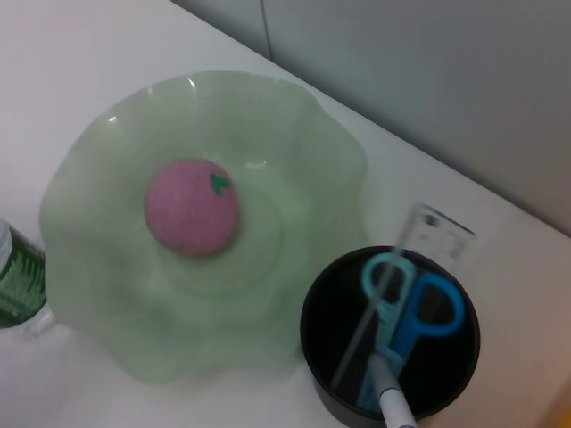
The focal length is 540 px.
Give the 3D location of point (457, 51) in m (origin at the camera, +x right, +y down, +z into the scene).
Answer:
(0.100, -0.099, 0.329)

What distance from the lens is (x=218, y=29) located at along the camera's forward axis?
0.49m

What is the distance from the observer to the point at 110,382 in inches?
14.09

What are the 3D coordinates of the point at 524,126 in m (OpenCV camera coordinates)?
(0.144, -0.055, 0.337)

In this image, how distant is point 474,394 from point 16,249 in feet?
0.95

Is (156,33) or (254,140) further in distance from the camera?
(156,33)

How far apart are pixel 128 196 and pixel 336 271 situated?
0.19 metres

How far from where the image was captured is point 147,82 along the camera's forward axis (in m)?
0.47

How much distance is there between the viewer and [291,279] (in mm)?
373

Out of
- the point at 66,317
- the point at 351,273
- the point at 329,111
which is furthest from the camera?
the point at 329,111

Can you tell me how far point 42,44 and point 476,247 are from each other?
0.42 metres

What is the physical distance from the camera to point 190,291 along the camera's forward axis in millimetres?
378

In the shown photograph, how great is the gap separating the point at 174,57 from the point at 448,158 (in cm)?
25.1

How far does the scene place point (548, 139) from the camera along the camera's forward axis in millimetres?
333

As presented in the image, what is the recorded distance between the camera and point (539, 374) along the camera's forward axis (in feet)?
1.11

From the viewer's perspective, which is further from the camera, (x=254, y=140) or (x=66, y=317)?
(x=254, y=140)

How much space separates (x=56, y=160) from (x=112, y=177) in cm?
8.3

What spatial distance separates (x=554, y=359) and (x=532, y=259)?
0.07m

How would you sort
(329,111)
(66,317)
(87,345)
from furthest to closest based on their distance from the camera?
(329,111), (87,345), (66,317)

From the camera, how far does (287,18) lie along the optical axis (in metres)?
0.42

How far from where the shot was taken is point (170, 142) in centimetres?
40.6

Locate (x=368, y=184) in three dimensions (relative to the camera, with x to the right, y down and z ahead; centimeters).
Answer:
(5.8, -2.4, 40.7)

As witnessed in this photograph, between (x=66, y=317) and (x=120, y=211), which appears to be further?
(x=120, y=211)
